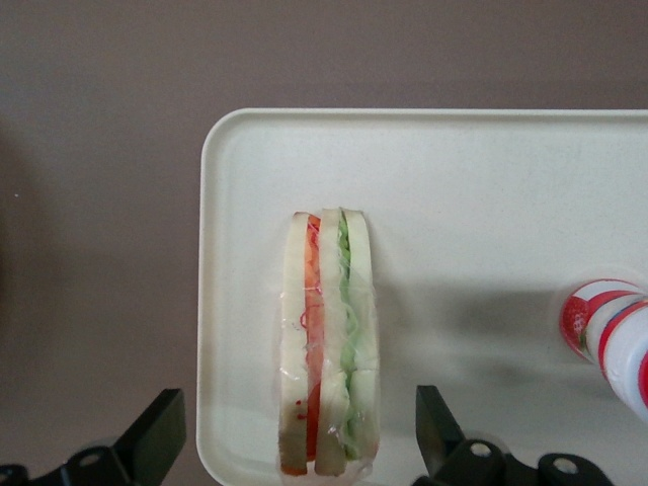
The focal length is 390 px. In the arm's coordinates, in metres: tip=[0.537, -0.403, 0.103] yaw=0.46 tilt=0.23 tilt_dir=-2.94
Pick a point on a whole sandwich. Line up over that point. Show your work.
Whole sandwich: pixel (328, 342)
Spot straight below the gripper: (306, 361)
Gap right in the image ≈ 0.008 m
Gap up in the image ≈ 0.006 m
Image right, in the arm's axes = (cos(yaw), sin(yaw)) = (cos(0.46), sin(0.46)) = (0.896, 0.444)
Image up, in the arm's axes = (-sin(yaw), cos(yaw)) = (-0.444, 0.896)
Move = gap right · image right + gap up · image up = 0.008 · (0.896, 0.444) + 0.006 · (-0.444, 0.896) = (0.005, 0.009) m
Target = tip + move = (0.537, -0.403) + (0.005, 0.009) = (0.542, -0.394) m
Length of the move = √(0.005² + 0.009²) = 0.010 m
Lined up before moving (within 0.02 m)? 0.010 < 0.02, so yes
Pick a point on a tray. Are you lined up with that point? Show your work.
Tray: pixel (487, 192)
Spot straight below the gripper: (306, 361)
Gap right in the image ≈ 0.090 m
Gap up in the image ≈ 0.076 m
Image right, in the arm's axes = (cos(yaw), sin(yaw)) = (cos(0.46), sin(0.46)) = (0.896, 0.444)
Image up, in the arm's axes = (-sin(yaw), cos(yaw)) = (-0.444, 0.896)
Move = gap right · image right + gap up · image up = 0.090 · (0.896, 0.444) + 0.076 · (-0.444, 0.896) = (0.047, 0.108) m
Target = tip + move = (0.537, -0.403) + (0.047, 0.108) = (0.584, -0.295) m
Length of the move = √(0.047² + 0.108²) = 0.118 m
Lined up (within 0.02 m)? 0.118 ≥ 0.02, so no
